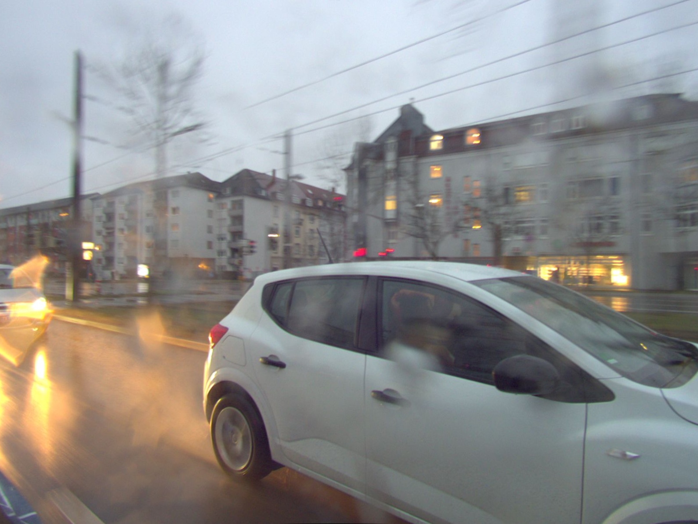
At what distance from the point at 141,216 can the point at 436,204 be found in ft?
175

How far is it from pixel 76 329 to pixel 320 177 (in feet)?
40.2

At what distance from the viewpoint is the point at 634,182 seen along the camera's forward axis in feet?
125

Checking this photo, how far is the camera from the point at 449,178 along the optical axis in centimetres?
4646

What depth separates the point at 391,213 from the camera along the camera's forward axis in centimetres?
4805

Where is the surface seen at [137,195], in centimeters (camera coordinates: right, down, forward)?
(-3714, -1132, 7532)

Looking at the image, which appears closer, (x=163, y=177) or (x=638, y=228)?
(x=163, y=177)

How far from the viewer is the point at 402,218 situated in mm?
48008

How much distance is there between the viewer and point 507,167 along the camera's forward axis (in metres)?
43.5

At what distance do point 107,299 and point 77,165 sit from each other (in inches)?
414

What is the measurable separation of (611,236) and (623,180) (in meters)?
4.77

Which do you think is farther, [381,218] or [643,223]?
[381,218]

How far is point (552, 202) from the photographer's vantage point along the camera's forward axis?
135 feet

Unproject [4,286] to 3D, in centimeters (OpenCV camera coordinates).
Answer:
(-947, 65, 1172)

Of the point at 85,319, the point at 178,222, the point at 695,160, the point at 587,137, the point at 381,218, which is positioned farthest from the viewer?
the point at 178,222

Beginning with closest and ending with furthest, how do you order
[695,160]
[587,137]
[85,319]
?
[587,137] → [85,319] → [695,160]

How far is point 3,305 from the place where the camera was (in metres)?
9.93

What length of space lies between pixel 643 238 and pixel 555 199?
304 inches

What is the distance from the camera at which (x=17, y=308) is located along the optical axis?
33.2 ft

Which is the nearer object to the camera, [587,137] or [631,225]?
[587,137]

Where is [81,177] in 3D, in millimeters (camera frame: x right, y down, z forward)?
(-8980, -2762, 14359)

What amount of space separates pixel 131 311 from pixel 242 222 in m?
60.3

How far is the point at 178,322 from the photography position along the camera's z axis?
1122 centimetres
